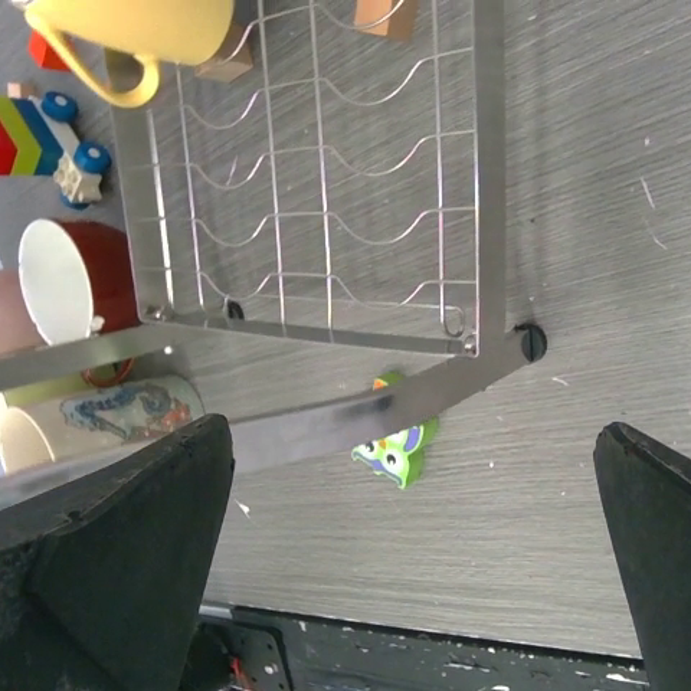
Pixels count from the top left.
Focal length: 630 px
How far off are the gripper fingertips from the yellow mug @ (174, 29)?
It's 332 millimeters.

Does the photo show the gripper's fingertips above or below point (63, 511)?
In the photo, the gripper's fingertips are above point (63, 511).

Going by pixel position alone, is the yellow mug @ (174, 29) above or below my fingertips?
The yellow mug @ (174, 29) appears above the fingertips in the shot.

